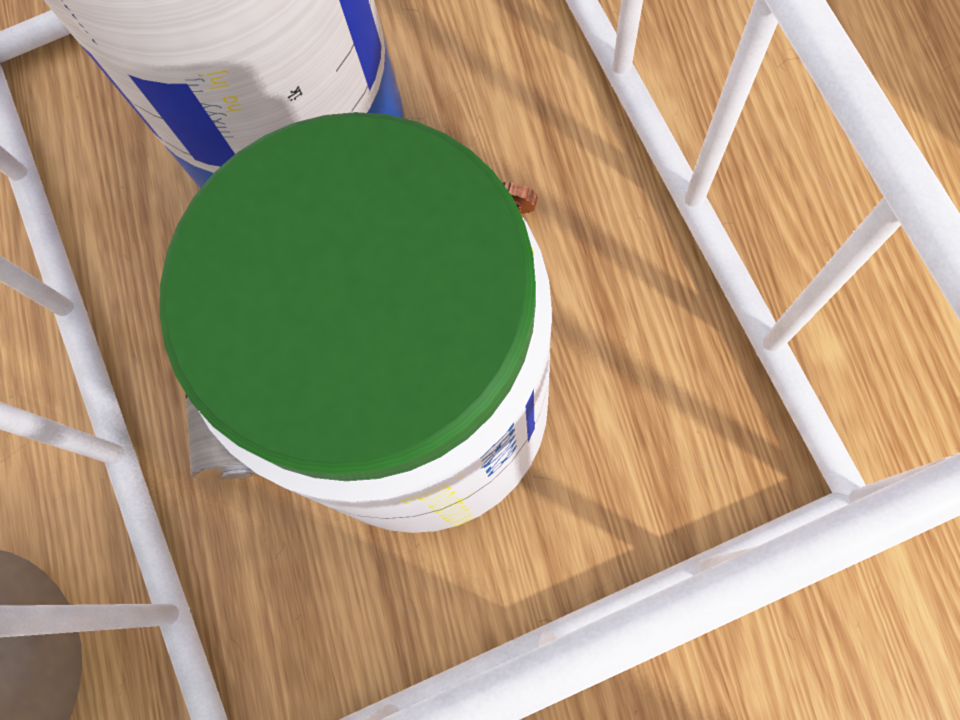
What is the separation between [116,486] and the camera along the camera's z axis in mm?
285

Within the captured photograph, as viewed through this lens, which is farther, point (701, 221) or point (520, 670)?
point (701, 221)

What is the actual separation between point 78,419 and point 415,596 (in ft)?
0.400

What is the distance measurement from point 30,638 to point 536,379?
6.49 inches

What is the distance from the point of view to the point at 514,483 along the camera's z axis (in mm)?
273

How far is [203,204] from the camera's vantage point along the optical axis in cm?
18.7

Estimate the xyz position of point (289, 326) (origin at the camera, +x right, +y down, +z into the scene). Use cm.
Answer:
(-3.6, -0.6, 17.9)

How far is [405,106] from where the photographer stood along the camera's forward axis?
322 mm

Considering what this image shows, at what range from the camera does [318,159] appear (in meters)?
0.187

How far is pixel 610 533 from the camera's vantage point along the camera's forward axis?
283 millimetres

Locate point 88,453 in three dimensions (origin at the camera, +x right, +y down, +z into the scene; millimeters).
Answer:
(-111, 26, 268)

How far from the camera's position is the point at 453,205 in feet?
0.601

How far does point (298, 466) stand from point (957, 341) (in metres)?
0.216

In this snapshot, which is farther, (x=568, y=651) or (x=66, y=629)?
(x=66, y=629)

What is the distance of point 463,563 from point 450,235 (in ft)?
0.434

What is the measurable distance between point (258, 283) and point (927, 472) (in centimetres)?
12.6

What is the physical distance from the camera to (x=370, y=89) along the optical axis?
10.74 inches

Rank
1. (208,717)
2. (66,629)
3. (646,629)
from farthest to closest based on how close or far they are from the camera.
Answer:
(208,717) > (66,629) > (646,629)

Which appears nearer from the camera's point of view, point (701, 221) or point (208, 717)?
point (208, 717)

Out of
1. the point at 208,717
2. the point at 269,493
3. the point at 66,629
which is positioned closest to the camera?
the point at 66,629

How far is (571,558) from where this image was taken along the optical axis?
0.925ft

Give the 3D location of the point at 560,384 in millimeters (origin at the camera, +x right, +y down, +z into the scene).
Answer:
(25, 8, 295)

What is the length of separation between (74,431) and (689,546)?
178 millimetres
